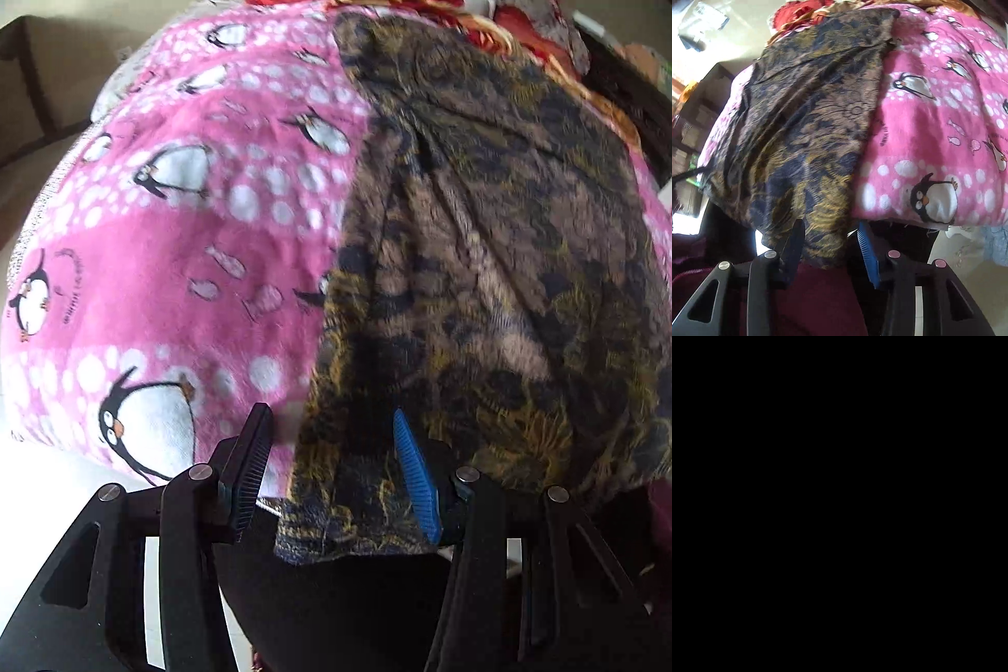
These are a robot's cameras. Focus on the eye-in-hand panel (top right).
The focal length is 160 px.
[INFO] the blanket @ (955, 116) camera depth: 13.6 centimeters.
[INFO] distance the spot at (900, 107) to the blanket @ (955, 116): 6.7 centimeters.
[INFO] viewer distance to the spot at (790, 171): 17.6 centimeters.
[INFO] line length the spot at (866, 105) to the spot at (915, 180): 10.2 centimeters.
[INFO] the spot at (774, 212) distance from lens: 16.1 centimeters.
